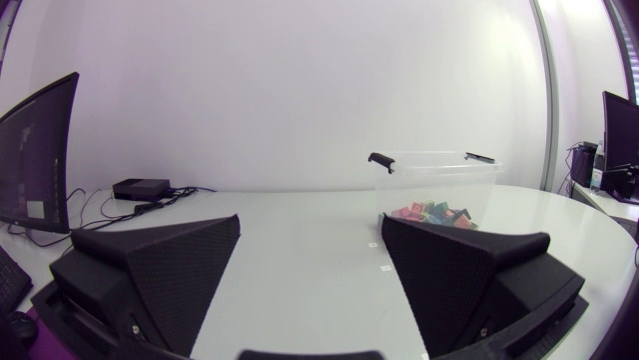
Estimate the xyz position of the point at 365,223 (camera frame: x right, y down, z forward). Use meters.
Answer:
(0.140, 0.151, 0.542)

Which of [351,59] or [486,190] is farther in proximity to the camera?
[351,59]

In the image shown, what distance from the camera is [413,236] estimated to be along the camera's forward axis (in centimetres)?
7.6

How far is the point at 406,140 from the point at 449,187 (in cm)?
46.3

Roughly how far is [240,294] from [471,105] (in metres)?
1.03

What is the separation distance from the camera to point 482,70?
0.74 metres

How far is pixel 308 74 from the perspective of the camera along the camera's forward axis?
73.9 centimetres

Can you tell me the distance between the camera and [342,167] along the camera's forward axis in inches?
31.72

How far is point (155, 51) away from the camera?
2.261 feet

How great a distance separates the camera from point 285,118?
767 millimetres

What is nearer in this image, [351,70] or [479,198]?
[479,198]

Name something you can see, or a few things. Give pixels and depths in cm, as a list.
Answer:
- container (435, 171): 33.8 cm

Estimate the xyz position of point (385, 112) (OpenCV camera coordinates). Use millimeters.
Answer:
(273, -183, 771)

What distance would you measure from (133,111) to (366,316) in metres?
1.06

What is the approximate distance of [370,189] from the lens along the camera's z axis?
824mm

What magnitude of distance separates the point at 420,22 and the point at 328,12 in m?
0.37

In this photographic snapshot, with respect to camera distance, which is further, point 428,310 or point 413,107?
point 413,107

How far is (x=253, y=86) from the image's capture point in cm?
74.1
